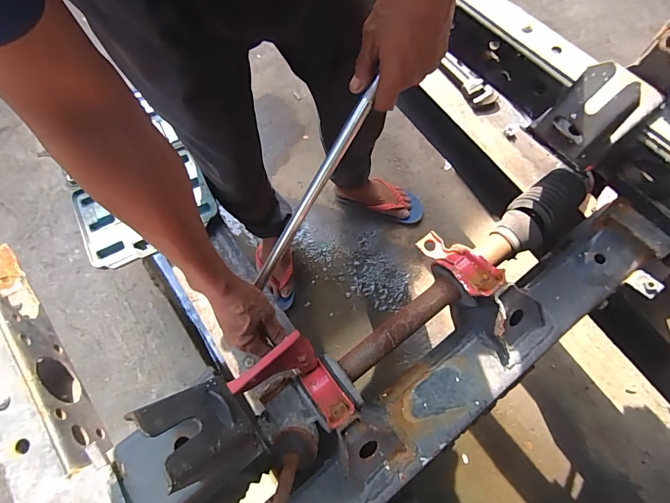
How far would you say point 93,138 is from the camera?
12.94 inches

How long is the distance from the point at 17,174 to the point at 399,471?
1.312 m

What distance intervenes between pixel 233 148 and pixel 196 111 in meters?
0.121

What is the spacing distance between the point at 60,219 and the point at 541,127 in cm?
118.6

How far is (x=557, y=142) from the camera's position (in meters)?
0.407

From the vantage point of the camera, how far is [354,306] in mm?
1075

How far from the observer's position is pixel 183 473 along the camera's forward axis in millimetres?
262

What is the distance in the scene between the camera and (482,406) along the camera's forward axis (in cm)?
47.5

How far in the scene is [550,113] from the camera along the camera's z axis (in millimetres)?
406

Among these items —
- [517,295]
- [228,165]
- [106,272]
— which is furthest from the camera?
[106,272]

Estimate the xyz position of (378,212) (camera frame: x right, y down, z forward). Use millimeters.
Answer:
(132, -119, 1165)

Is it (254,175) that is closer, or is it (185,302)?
(254,175)

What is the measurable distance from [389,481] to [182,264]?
13.68 inches

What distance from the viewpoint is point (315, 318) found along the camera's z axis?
1.062 meters

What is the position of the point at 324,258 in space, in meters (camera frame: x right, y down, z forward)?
(-0.029, 0.020, 1.120)

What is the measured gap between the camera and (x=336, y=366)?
0.476 metres

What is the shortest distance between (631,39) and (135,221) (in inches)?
61.00

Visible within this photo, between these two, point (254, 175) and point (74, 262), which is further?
point (74, 262)

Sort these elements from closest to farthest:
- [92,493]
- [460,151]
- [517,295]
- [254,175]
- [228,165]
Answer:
[92,493], [517,295], [228,165], [254,175], [460,151]

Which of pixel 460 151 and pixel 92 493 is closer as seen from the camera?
pixel 92 493

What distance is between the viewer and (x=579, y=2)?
128.6cm

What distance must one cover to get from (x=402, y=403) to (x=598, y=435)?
776mm

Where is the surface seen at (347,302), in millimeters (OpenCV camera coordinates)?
(34, 144, 1079)
